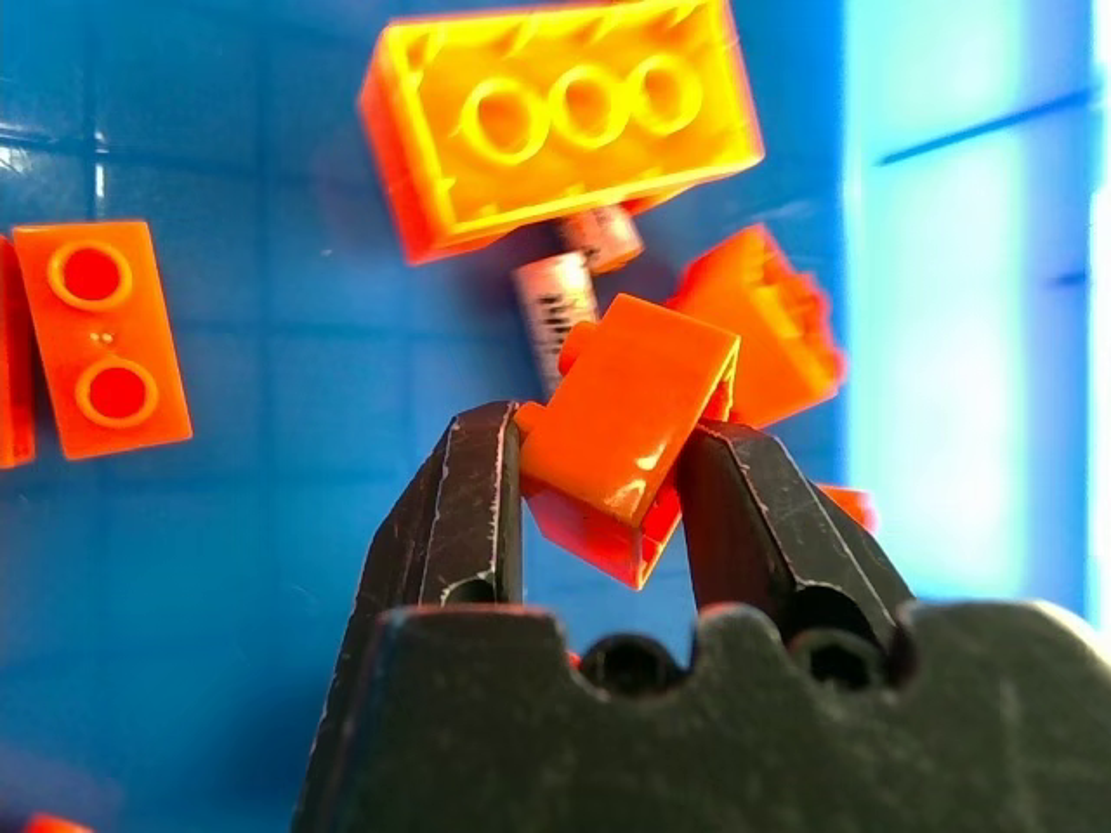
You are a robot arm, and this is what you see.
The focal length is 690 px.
[request] How far back from the lens is the orange brick at (91, 273)? [centimeters] Roughly is fine. Reply in plain English.
[reply] The orange brick at (91, 273) is at a depth of 10 centimeters.
[request] How much length does the orange brick at (91, 273) have? [centimeters] Roughly is fine. Reply in plain English.
[reply] The physical length of the orange brick at (91, 273) comes to roughly 3 centimeters.
[request] Estimate the distance between the camera and the slim silver-grey battery at (558, 299). [centimeters] Roughly is fine. Reply in plain English.
[reply] As far as I can tell, the slim silver-grey battery at (558, 299) is 13 centimeters from the camera.
